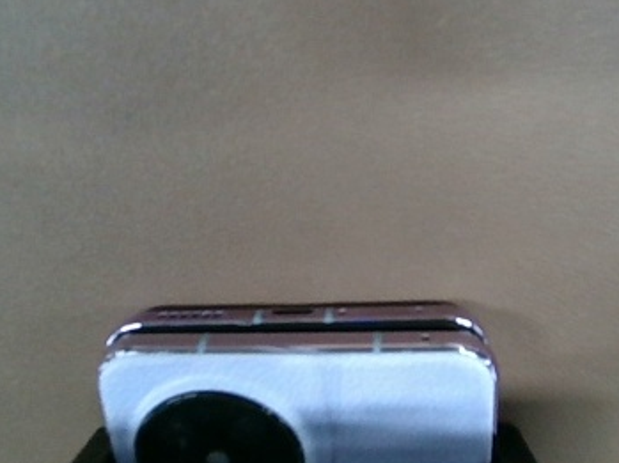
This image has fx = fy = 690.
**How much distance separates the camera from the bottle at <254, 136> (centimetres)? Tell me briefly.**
I'd need a view that shows the bottle, and this one doesn't.

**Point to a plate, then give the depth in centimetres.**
No plate in view, so I can't say.

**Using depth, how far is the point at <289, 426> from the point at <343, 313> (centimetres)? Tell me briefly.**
Roughly 2.3cm.

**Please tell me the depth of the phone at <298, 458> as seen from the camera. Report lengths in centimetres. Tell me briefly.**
Approximately 13.3cm.

